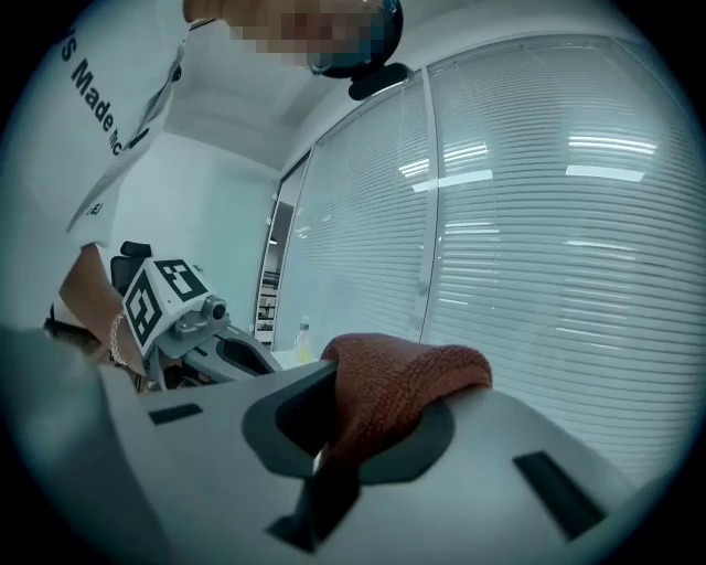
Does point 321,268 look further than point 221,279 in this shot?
No

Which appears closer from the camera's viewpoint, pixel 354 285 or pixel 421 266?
pixel 421 266

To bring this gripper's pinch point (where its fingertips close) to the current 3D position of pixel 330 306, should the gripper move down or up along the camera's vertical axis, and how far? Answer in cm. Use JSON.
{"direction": "down", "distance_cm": 6.9}

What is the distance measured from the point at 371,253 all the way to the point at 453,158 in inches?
17.15

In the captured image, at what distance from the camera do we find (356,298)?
0.66 m

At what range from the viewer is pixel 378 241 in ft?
2.00

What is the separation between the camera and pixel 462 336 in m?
0.38

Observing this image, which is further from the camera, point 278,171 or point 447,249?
point 278,171

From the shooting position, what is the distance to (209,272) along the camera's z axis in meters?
1.53

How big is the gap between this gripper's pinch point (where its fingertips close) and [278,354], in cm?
75.7

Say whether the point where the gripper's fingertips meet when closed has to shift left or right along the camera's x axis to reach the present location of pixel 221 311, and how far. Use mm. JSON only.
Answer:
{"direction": "left", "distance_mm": 148}

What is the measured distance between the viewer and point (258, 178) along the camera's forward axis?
5.677 feet

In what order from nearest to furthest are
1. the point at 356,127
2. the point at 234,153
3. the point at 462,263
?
the point at 462,263 → the point at 356,127 → the point at 234,153

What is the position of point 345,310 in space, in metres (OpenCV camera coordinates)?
(-0.035, 0.129, 0.697)

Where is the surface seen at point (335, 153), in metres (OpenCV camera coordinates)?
(-0.111, -0.772, 0.872)

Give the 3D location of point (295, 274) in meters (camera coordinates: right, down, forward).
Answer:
(-0.379, -0.039, 1.034)

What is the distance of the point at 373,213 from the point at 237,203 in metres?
1.88

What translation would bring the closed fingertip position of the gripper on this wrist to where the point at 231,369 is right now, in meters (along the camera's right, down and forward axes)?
(-0.111, 0.032, 0.020)

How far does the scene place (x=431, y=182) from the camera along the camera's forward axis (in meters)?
0.46

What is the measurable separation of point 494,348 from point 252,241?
226.4 centimetres

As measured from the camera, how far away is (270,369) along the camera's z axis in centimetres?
16.3

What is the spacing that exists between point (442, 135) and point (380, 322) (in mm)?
706

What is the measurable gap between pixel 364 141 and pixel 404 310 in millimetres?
838

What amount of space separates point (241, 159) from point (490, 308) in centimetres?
261.8

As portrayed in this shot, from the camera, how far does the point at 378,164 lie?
63.3 centimetres

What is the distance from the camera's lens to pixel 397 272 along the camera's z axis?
1.786ft

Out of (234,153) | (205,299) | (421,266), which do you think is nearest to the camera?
(205,299)
